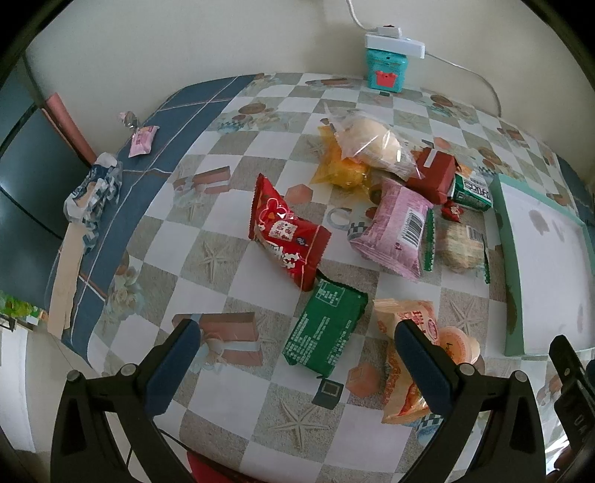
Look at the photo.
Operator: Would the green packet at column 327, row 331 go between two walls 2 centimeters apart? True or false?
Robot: False.
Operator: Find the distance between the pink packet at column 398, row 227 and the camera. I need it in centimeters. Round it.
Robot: 17
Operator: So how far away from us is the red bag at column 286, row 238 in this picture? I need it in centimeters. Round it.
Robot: 16
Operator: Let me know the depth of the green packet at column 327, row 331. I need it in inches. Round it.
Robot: 6
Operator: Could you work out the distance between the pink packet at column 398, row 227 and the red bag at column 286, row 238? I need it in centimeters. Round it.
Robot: 9
